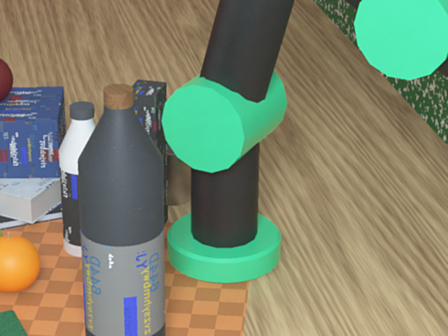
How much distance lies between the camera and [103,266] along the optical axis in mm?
1307

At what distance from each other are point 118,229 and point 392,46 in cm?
34.8

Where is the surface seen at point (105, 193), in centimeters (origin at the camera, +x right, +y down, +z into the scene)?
(-11.9, 2.6, 126.9)

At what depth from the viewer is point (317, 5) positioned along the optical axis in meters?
2.499

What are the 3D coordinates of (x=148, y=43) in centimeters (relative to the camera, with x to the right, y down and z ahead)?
(-13.7, -22.7, 229.7)

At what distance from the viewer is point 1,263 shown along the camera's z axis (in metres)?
1.470

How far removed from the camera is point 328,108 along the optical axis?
2.027 metres

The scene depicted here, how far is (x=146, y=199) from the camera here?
1.282 metres

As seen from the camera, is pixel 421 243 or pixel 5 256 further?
pixel 421 243

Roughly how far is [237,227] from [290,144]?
1.294ft

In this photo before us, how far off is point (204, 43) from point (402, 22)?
1005 mm

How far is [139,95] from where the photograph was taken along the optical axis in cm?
155.7

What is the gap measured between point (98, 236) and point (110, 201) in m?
0.046

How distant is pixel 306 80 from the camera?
7.007ft

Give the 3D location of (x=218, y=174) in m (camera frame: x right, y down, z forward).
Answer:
(-0.006, 0.008, 1.496)

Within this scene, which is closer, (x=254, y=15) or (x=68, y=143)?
(x=254, y=15)

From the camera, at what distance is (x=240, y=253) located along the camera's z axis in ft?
5.007

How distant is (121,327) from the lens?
133.5 centimetres

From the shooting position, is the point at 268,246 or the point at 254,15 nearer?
the point at 254,15

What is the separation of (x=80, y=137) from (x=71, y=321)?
8.92 inches

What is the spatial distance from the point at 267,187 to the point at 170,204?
14.6 centimetres
